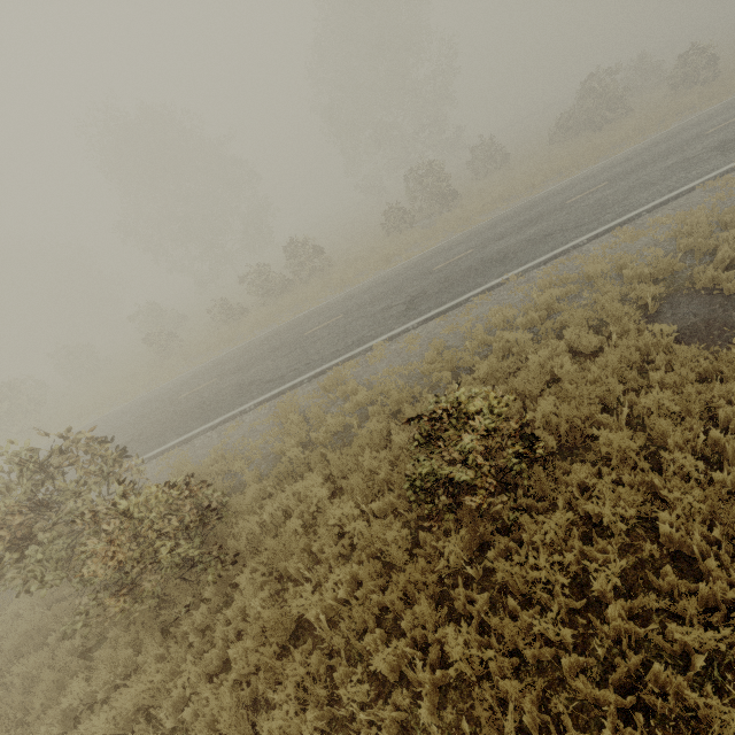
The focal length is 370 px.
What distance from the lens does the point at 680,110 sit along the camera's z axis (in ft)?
64.6

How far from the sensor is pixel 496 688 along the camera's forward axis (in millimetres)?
3902

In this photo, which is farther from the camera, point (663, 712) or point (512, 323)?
point (512, 323)

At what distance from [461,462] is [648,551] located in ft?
7.54

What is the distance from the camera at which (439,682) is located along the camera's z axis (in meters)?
4.07

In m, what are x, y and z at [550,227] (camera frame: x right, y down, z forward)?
(6.54, -4.98, 13.12)

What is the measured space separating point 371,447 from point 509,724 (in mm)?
4895

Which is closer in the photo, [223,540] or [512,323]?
[223,540]

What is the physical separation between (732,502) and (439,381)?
536cm

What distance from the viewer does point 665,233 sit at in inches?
378

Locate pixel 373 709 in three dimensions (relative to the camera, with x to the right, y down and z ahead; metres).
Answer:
(0.07, 3.72, 4.00)

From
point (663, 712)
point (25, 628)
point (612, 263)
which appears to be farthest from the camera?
point (612, 263)

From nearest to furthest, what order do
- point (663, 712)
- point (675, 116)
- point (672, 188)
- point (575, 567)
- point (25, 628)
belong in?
point (663, 712), point (575, 567), point (25, 628), point (672, 188), point (675, 116)

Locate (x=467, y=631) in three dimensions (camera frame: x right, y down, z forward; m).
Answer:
(1.22, 3.19, 4.45)

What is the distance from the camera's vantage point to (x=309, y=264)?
23.6 m

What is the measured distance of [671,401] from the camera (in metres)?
5.53

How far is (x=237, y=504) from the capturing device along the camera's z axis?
7.30 metres

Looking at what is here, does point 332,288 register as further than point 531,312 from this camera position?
Yes

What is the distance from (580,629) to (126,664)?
673 cm

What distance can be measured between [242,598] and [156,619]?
178 centimetres

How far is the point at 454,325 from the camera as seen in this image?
421 inches

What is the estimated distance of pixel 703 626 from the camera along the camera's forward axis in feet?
11.9
